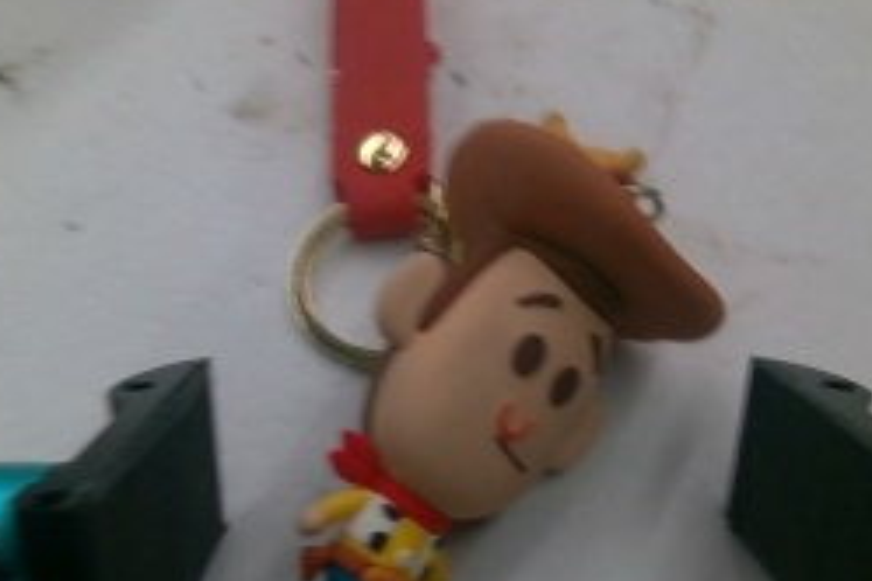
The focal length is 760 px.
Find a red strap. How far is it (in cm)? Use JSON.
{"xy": [379, 47], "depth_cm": 13.4}
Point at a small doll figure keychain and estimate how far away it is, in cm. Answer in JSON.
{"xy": [565, 281], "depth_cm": 9.5}
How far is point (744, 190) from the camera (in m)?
0.130
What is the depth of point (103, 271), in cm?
12.4
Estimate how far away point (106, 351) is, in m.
0.117
